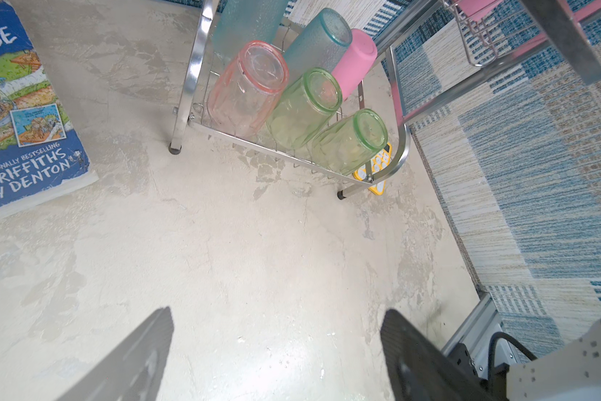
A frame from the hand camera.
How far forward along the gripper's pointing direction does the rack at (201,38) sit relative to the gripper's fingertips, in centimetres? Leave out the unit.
20.9

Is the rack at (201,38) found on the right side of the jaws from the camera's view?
No

